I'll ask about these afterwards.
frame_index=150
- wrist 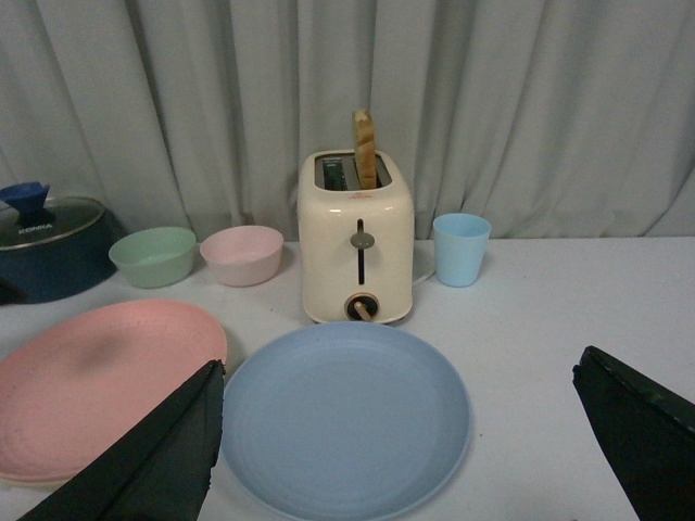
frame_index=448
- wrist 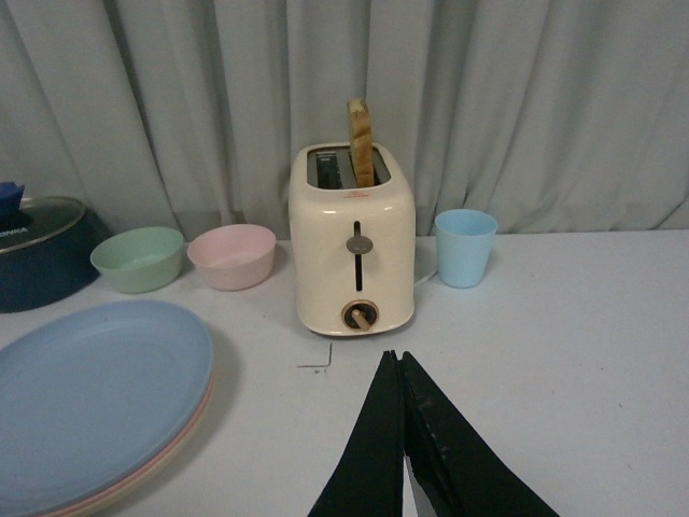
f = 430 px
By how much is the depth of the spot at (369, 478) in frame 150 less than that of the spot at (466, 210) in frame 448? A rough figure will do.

219 millimeters.

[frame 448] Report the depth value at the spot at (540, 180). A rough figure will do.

619 millimeters.

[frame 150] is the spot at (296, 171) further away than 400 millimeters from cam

Yes.

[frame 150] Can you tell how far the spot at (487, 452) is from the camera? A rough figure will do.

377 millimeters.

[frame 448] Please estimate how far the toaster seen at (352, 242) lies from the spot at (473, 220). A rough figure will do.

245 millimeters.

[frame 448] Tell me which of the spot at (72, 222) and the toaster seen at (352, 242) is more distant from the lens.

The spot at (72, 222).

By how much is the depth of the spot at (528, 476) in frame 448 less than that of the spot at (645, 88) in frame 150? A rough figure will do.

241 millimeters.

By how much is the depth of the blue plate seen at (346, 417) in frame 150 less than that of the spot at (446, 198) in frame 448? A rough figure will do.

223 millimeters.

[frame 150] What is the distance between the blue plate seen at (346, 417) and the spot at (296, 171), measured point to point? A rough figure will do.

374 millimeters.

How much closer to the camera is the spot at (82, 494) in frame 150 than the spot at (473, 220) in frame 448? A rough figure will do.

503 millimeters.

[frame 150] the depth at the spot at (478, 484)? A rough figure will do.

351 millimeters.

